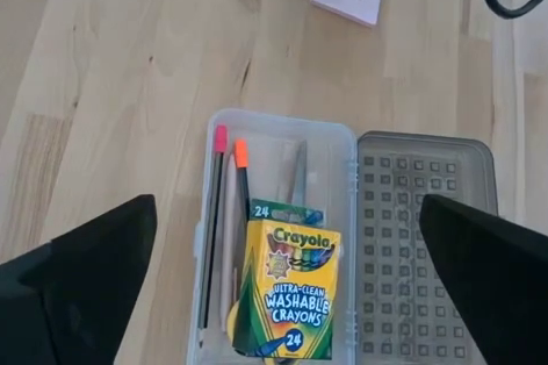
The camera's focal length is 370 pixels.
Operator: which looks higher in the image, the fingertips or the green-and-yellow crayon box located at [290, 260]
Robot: the fingertips
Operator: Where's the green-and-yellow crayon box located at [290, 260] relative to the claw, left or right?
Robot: right
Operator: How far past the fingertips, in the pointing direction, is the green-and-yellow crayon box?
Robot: 14.0 cm
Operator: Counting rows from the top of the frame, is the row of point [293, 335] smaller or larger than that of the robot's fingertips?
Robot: larger
